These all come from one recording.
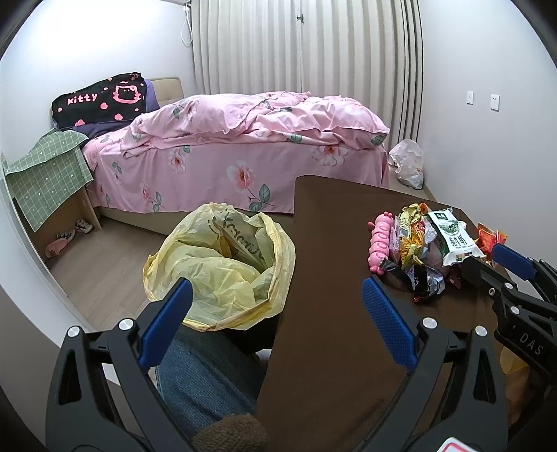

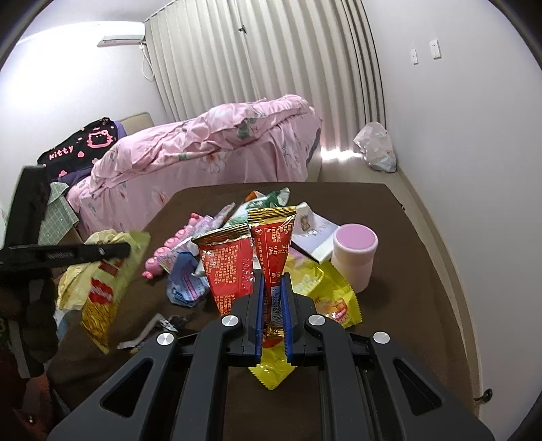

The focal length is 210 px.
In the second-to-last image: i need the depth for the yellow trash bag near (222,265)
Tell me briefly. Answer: Roughly 276 millimetres.
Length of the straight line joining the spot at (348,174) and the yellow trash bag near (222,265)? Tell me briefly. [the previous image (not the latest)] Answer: Looks like 499 millimetres.
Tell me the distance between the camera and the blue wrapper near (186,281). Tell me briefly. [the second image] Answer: It's about 241 millimetres away.
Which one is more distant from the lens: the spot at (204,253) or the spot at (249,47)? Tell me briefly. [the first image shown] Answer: The spot at (249,47) is further.
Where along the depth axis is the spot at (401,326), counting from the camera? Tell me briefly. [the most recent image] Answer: 173 millimetres from the camera.
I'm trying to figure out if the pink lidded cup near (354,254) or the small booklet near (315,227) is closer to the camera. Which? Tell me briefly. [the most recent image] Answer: Going with the pink lidded cup.
